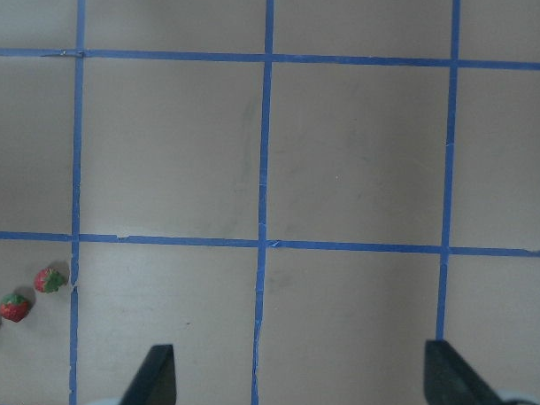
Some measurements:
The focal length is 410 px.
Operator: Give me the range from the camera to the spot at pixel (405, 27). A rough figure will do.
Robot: approximately 20 inches
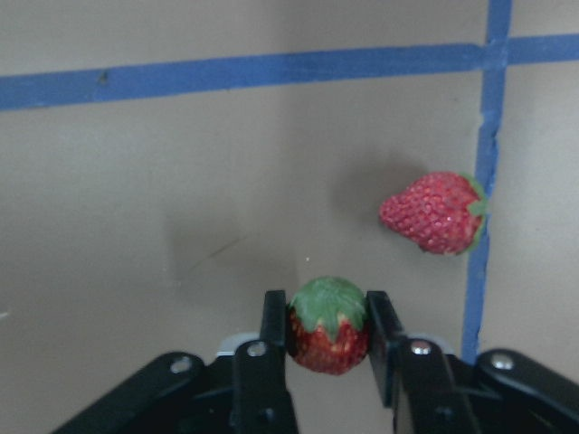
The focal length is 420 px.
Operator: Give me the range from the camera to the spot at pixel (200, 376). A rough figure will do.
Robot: approximately 4 inches
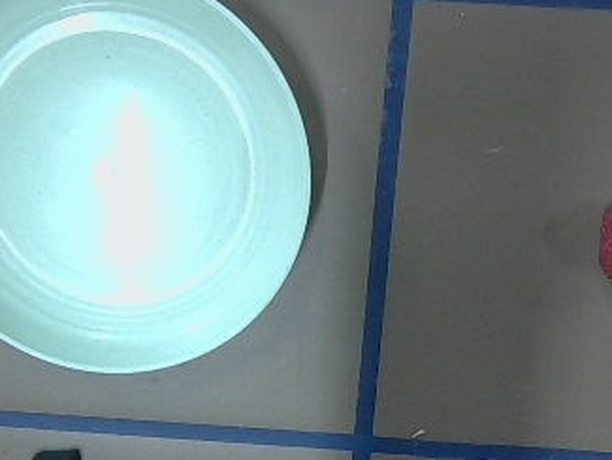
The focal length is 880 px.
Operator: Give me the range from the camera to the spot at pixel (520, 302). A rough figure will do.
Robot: approximately 18 inches
